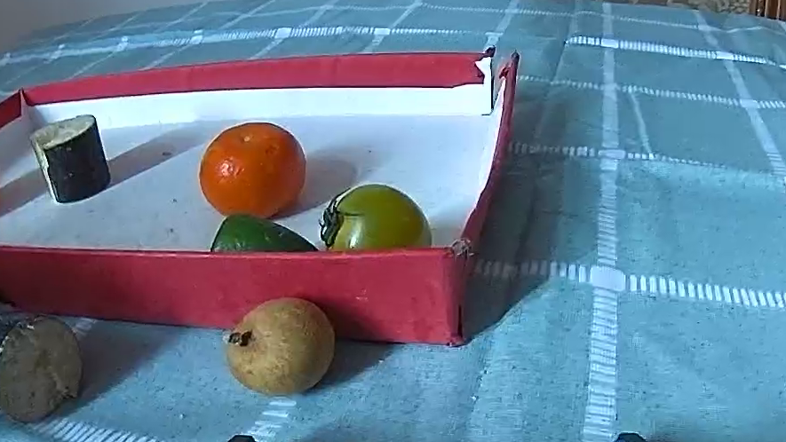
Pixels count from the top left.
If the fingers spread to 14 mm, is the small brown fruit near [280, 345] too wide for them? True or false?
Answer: True
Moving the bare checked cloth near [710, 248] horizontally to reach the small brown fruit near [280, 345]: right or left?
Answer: Left
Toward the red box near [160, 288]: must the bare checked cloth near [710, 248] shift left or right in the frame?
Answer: Left
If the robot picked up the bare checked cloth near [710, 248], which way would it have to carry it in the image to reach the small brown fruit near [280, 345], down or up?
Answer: Down
